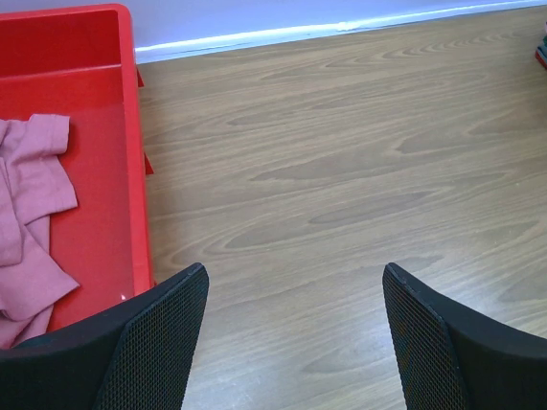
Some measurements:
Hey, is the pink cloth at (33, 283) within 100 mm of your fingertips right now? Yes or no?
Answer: no
